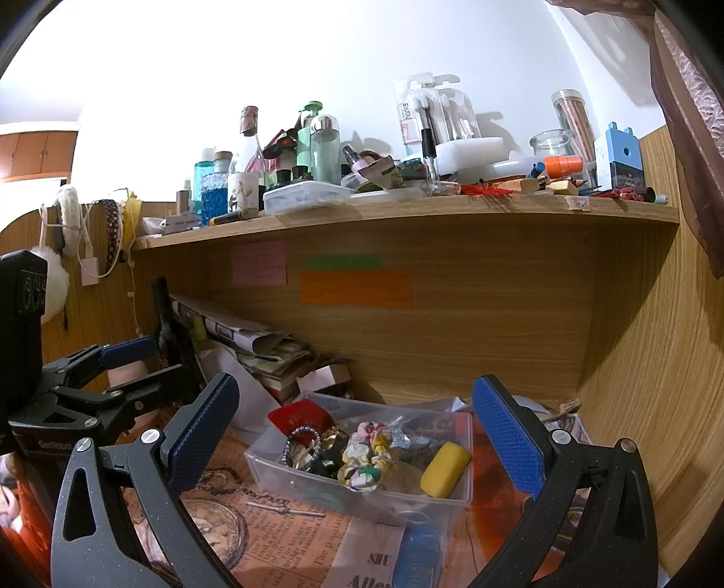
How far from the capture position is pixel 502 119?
339 mm

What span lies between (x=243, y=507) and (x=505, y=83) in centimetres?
74.5

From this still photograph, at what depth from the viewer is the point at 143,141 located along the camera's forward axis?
66.2cm

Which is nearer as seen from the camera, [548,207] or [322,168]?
[548,207]

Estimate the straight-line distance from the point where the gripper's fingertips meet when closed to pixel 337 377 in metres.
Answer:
0.35

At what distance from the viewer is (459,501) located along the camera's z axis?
0.668 feet

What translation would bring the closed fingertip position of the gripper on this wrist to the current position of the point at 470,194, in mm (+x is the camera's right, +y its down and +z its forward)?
(87, -117, 61)

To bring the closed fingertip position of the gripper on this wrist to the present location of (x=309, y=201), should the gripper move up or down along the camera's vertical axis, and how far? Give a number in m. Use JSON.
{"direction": "up", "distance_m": 0.120}

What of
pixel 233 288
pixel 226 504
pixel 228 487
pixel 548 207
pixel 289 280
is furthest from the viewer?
pixel 233 288

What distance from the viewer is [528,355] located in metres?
0.39

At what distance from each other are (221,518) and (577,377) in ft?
1.88

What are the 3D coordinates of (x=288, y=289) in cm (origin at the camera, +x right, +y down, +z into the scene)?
(-12.8, -2.0, 52.7)

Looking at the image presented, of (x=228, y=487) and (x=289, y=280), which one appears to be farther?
(x=289, y=280)

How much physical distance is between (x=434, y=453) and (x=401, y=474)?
0.07 m

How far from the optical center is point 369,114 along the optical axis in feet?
1.36

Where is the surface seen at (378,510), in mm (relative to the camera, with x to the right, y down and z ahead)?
(24, 226, 238)

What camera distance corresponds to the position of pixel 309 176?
341 millimetres

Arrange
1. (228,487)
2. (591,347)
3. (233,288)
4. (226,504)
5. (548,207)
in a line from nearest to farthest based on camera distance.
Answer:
(548,207) < (226,504) < (228,487) < (591,347) < (233,288)

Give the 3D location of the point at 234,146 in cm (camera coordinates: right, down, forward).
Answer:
(-27.5, -34.8, 52.3)

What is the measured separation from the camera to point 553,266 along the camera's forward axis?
1.133 feet

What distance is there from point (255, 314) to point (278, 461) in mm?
325

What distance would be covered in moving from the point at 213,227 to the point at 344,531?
1.247 ft

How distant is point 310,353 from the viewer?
511 mm

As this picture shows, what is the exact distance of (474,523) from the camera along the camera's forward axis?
0.736 ft

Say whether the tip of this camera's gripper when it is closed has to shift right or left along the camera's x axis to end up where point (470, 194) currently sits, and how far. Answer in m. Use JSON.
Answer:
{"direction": "right", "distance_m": 0.087}

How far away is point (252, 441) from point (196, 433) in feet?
1.28

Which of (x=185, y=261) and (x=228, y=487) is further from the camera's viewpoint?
(x=185, y=261)
